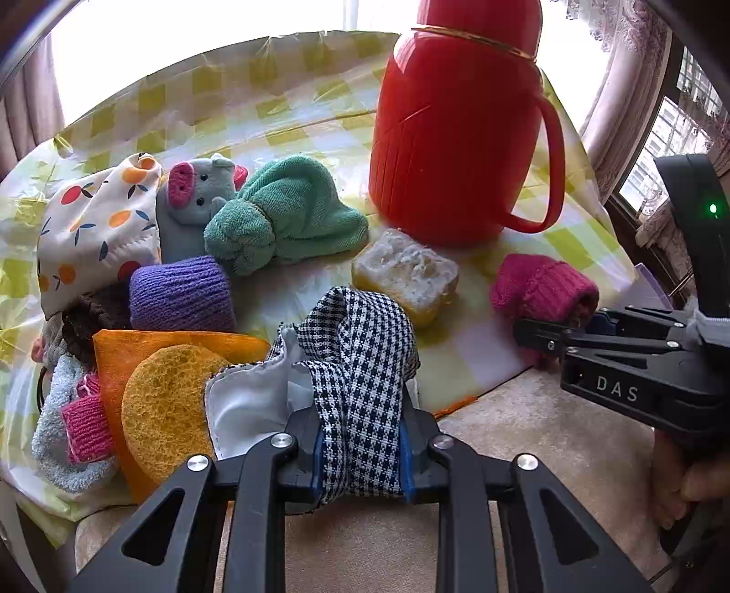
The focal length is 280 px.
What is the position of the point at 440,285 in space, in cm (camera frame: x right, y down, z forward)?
(5.0, -1.8, 16.9)

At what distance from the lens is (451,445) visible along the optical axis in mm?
76

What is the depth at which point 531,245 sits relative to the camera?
23.3 cm

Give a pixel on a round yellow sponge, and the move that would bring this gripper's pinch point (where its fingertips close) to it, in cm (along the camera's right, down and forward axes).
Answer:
(167, 411), offset (-8.8, 1.0, -2.9)

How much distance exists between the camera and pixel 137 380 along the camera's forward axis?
0.10 metres

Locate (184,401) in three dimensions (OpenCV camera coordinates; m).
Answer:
(-0.083, 0.041, 0.110)

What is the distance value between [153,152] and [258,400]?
0.48m

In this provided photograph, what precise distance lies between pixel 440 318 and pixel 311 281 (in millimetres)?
95

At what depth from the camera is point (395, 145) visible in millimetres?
170

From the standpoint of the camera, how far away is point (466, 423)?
0.496 feet

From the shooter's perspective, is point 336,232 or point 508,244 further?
point 508,244

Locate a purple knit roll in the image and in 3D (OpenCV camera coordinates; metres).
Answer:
(183,294), at (-0.096, -0.011, 0.132)

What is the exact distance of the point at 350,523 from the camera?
0.12 metres

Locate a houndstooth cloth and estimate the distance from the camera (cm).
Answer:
(361, 365), 10.1 cm

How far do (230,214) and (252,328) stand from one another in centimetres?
7.7

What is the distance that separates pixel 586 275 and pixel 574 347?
0.17 metres

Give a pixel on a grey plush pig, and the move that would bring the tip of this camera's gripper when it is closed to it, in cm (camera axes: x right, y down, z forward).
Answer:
(196, 200), offset (-12.3, -12.1, 4.4)

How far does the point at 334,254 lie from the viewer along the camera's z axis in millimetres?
214

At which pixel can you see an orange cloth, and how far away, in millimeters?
(183,338), 124 millimeters

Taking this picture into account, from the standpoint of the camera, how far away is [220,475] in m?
0.07

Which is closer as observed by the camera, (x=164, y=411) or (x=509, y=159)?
(x=164, y=411)

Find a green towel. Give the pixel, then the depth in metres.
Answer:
(288, 214), 0.175 metres
